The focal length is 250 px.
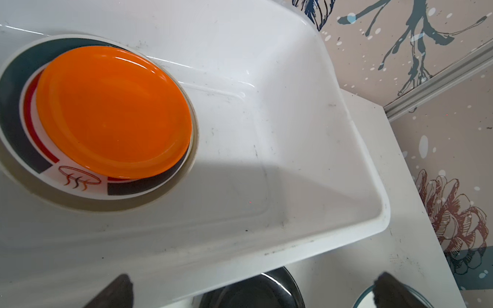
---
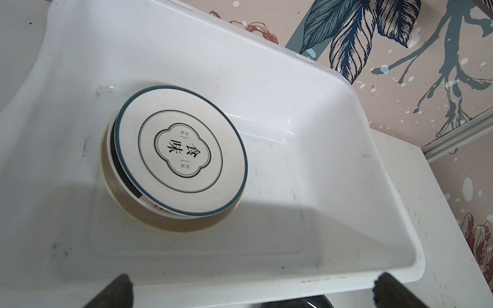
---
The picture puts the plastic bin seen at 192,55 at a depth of 35.3 centimetres.
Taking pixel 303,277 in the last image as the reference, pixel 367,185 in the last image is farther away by 15.6 centimetres.
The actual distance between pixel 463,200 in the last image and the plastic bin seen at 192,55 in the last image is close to 86.5 centimetres.
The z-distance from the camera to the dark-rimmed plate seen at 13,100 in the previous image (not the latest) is 20.7 centimetres.
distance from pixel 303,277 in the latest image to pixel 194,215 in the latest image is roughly 13.4 centimetres
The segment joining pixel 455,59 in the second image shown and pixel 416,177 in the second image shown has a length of 30.4 centimetres.
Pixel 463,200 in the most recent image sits 72.9 centimetres from the camera.
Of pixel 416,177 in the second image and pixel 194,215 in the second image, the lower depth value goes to pixel 194,215 in the second image.
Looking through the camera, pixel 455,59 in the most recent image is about 56.1 centimetres away.
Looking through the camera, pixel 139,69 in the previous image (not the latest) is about 29.4 centimetres away.
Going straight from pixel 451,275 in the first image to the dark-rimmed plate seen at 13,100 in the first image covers 86.5 centimetres.
